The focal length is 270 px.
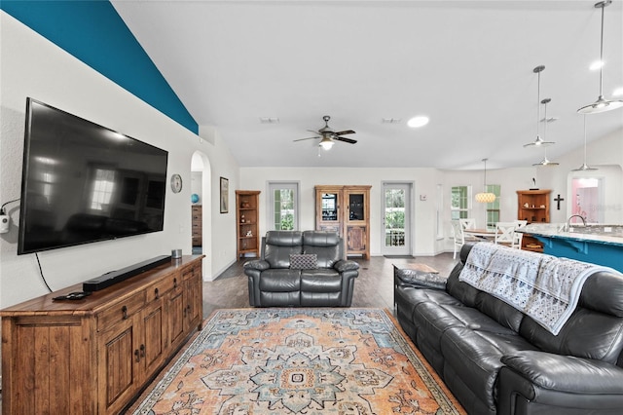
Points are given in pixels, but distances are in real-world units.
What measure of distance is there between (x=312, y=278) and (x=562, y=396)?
2.57 m

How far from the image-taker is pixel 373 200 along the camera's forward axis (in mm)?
7348

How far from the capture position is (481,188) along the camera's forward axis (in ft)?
25.8

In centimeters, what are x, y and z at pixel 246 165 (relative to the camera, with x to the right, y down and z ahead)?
(-169, -111, 699)

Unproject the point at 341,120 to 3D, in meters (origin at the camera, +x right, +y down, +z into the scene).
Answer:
(0.52, -1.53, 4.71)

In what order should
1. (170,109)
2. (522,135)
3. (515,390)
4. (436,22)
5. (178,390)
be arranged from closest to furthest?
(515,390), (178,390), (436,22), (170,109), (522,135)

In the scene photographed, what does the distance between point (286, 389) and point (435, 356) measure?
1.22 m

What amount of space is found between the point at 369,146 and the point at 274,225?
3264 millimetres

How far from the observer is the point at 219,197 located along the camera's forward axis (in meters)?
5.27

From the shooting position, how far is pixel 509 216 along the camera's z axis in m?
7.70

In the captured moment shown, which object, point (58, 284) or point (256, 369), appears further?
point (256, 369)

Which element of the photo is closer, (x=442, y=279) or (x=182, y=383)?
(x=182, y=383)

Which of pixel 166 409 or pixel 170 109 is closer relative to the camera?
pixel 166 409

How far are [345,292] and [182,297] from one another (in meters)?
1.99

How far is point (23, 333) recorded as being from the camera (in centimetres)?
145

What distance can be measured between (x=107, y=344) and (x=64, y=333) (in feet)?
0.74

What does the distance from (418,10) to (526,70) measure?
2036 mm

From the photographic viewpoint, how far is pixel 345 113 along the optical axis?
14.7 feet

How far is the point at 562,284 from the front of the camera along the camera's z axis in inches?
72.4

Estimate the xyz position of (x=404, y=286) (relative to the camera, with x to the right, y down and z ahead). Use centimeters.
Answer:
(111, 94, 319)

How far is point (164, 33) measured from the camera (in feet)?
9.43

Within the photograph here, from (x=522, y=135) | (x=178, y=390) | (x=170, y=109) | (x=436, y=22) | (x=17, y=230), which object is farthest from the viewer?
(x=522, y=135)

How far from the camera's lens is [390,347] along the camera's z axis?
262 centimetres
